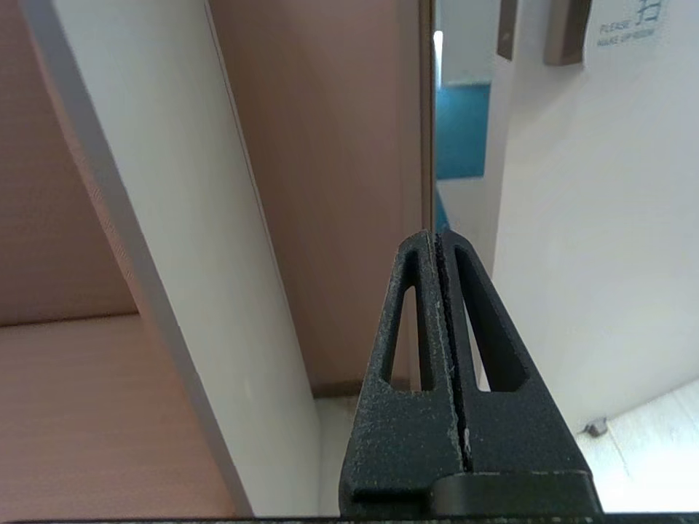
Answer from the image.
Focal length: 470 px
The distance between the lens and the surface at (285, 435) is 790mm.
The segment joining the surface at (660, 129) and the surface at (512, 68) has a length of 252mm.
Relative to the camera, the surface at (531, 298) sits at a depth of 705mm.
From where the picture was taken, the surface at (18, 362) is about 816mm away.
The distance from the camera to the surface at (512, 68) is 497mm.
